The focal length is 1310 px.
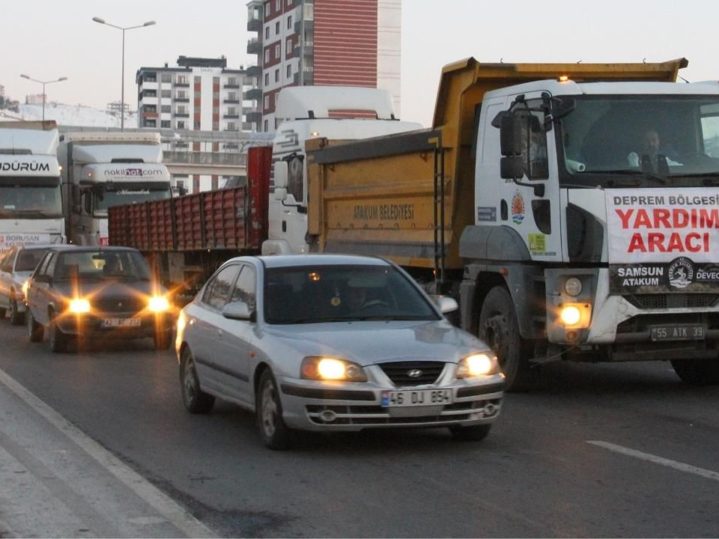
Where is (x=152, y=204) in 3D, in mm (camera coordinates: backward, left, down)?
(-29369, 4645, -1454)

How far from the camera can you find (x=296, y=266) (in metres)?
10.3

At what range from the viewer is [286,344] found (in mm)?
9145

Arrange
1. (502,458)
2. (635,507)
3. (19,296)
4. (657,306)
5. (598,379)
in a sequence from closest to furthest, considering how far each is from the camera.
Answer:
(635,507), (502,458), (657,306), (598,379), (19,296)

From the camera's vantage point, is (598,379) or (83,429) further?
(598,379)

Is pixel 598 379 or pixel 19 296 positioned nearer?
pixel 598 379

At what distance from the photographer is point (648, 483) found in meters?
7.90

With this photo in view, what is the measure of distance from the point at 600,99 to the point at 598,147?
1.65 feet

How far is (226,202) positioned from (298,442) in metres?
14.2

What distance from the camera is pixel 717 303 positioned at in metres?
12.0

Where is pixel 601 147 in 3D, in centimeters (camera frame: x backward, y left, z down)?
(-1193, -218, -110)

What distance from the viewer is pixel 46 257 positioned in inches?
783

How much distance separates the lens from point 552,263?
479 inches

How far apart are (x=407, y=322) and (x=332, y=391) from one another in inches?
49.3

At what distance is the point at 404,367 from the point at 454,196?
514cm

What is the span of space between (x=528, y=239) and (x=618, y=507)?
5399 mm

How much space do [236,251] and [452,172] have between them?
33.7 ft

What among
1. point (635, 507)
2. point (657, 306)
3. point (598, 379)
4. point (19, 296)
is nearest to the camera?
point (635, 507)

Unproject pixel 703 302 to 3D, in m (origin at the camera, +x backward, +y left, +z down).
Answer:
(-12.02, -3.12, 0.30)

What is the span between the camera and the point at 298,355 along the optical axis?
894cm

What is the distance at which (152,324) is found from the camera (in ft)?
58.9

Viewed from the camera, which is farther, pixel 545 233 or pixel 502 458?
pixel 545 233

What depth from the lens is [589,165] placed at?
11875mm
